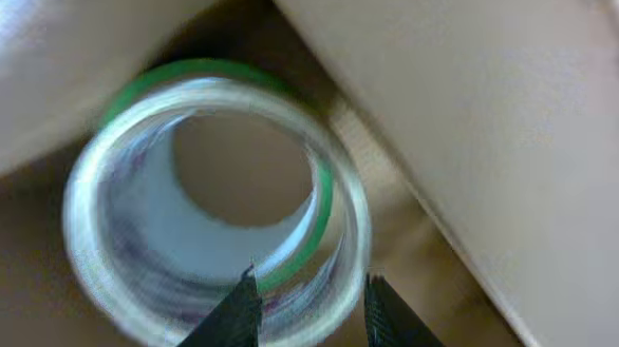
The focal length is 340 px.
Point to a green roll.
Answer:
(190,70)

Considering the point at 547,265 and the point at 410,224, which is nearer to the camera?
the point at 547,265

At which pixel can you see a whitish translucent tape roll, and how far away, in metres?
[137,265], 0.125 metres

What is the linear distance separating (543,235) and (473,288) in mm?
107

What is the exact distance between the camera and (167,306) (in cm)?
12.1

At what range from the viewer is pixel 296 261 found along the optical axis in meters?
0.137

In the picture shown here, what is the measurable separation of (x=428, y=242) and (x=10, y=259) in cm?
18.1

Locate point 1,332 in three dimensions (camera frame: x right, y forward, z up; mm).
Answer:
(-99, 112, -51)

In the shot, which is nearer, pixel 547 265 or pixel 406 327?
pixel 406 327

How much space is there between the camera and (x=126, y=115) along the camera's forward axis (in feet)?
0.328

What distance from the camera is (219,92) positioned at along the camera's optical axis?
0.098 metres

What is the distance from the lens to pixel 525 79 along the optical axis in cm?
10.1

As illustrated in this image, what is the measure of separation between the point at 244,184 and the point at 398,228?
3.31 inches

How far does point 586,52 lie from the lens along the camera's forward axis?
12.1cm

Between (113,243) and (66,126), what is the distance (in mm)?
45

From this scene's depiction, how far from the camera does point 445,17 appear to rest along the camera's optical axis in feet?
0.291

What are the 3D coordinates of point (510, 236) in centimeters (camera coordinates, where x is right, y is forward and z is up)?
(5.2, 8.7, -1.6)

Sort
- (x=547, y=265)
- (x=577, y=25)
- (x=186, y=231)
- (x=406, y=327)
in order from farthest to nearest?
1. (x=186, y=231)
2. (x=577, y=25)
3. (x=547, y=265)
4. (x=406, y=327)

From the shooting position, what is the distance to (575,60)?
0.117 m
